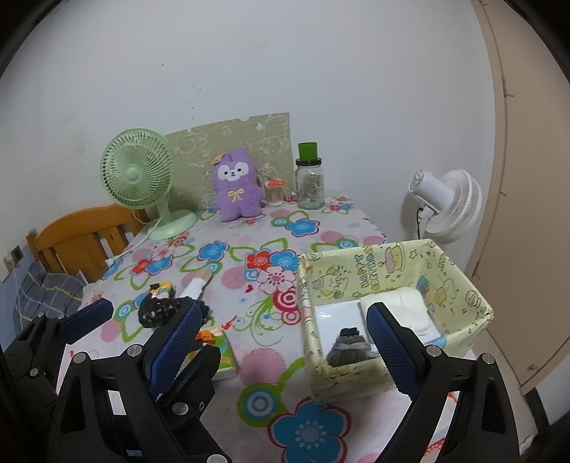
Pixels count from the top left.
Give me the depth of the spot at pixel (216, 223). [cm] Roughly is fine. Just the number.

61

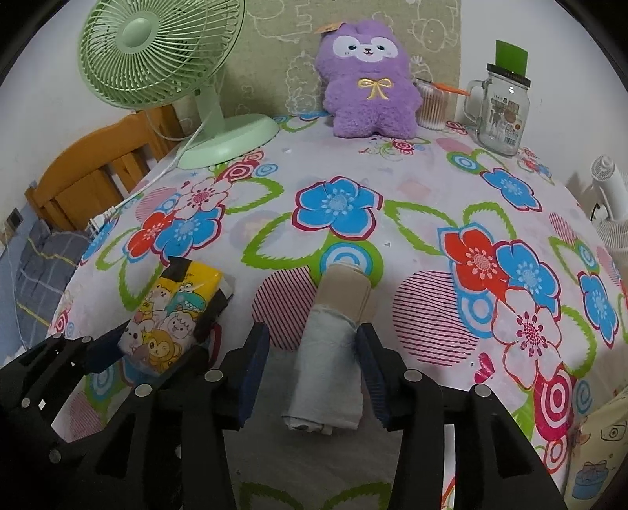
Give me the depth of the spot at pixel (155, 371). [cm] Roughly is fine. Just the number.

10

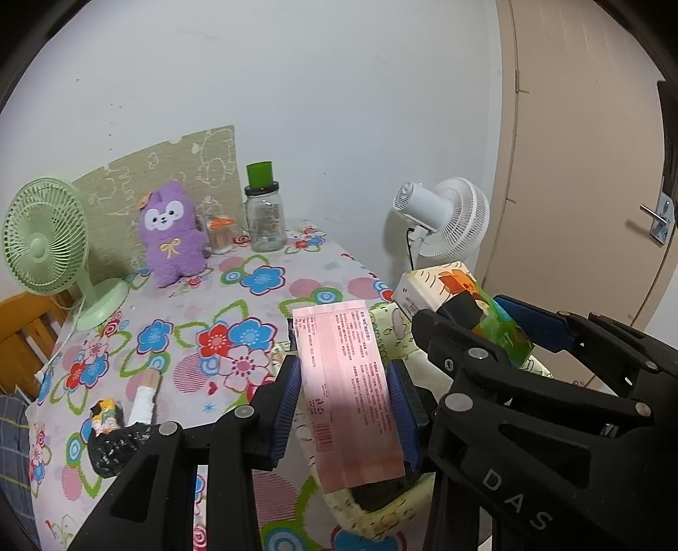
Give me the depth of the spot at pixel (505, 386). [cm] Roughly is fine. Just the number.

6

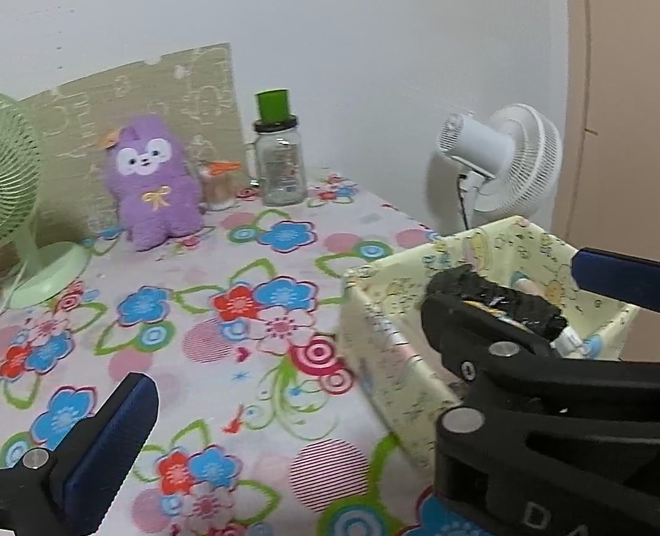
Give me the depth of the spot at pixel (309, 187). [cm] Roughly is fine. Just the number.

70

